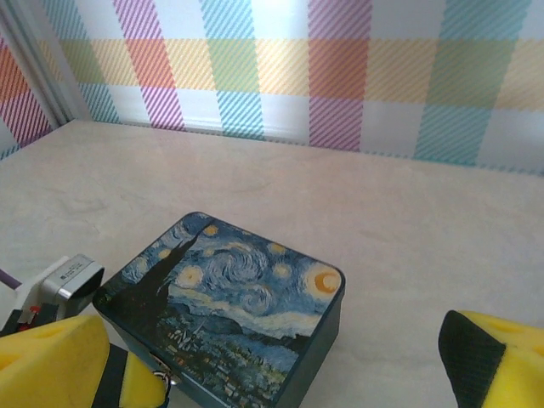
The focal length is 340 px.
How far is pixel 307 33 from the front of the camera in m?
0.49

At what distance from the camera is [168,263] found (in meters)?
0.29

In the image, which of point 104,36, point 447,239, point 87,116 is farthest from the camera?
point 87,116

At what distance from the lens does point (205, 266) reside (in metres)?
0.28

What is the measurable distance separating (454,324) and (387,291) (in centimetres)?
26.7

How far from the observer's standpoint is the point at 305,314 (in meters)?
0.24

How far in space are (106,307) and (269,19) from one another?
0.45m

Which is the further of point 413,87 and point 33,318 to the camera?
point 413,87

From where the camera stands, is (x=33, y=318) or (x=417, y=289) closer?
(x=33, y=318)

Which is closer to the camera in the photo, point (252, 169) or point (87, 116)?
point (252, 169)

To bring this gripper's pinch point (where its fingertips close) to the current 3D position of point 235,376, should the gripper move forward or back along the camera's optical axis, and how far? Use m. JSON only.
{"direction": "forward", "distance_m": 0.118}

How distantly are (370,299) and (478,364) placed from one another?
0.870 feet

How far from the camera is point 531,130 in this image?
17.90 inches

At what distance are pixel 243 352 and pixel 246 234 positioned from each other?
0.370 feet

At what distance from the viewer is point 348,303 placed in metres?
0.33

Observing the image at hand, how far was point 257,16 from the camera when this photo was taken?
0.50 m

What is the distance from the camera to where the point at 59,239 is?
44.3 centimetres

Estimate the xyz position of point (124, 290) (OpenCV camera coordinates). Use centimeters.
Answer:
(-11.7, 7.0, 27.1)

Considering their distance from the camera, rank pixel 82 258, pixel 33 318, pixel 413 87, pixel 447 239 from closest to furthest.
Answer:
pixel 33 318 → pixel 82 258 → pixel 447 239 → pixel 413 87

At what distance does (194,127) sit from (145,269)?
439mm

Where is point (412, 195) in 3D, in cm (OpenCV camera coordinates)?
(19.6, -1.4, 45.0)

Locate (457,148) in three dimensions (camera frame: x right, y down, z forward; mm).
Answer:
(288, -86, 504)

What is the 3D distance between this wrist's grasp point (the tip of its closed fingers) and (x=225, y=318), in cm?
16.2

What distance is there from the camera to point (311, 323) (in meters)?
0.23

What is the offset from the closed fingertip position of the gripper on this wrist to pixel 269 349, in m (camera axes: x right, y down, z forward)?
(-0.001, 0.062, 0.130)

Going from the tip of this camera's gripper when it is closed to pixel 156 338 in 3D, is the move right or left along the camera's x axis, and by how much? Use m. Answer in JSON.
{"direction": "left", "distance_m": 0.080}

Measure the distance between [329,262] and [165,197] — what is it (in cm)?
26.3
